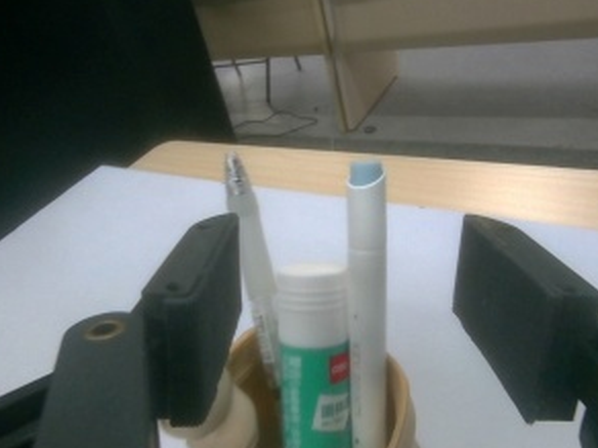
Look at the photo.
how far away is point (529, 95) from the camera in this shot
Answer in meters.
It's about 1.80 m away.
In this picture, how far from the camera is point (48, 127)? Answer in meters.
Around 0.86 m.
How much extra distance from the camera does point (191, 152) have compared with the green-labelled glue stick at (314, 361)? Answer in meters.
by 0.41 m
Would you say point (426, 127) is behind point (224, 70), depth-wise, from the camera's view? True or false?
False.
